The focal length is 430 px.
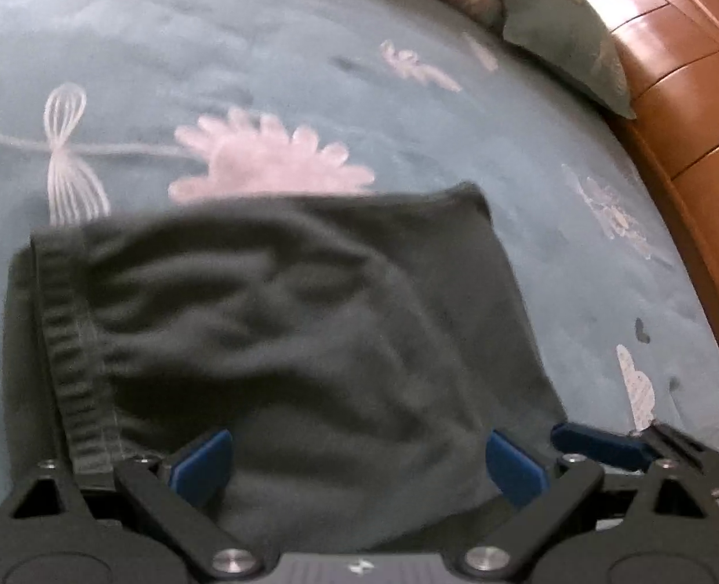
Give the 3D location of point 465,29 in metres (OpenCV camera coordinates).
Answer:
(0.202, -0.513, 0.709)

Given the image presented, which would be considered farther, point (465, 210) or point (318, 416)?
point (465, 210)

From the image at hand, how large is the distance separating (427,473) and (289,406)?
2.89 inches

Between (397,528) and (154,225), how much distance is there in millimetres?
163

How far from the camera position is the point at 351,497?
16.2 centimetres

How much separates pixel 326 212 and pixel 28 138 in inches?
7.29

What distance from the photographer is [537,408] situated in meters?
0.267

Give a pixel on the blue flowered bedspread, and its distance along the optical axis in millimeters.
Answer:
(248, 57), 322 millimeters

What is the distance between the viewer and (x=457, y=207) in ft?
0.979

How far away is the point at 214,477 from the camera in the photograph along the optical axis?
0.111m

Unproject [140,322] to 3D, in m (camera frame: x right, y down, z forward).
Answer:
(-0.082, 0.010, 0.146)

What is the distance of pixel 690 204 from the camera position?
74.4 centimetres

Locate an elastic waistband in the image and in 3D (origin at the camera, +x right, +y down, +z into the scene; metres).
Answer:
[74, 358], at (-0.099, 0.021, 0.125)

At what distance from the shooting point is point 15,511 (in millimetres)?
59

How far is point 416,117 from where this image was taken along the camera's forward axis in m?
0.400

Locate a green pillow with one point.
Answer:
(567, 39)

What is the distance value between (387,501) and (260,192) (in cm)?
18.4

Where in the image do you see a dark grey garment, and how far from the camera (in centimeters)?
(306, 318), 19.7 centimeters

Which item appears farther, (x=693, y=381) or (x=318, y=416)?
(x=693, y=381)

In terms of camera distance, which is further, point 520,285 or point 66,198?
point 520,285

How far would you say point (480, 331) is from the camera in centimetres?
26.0
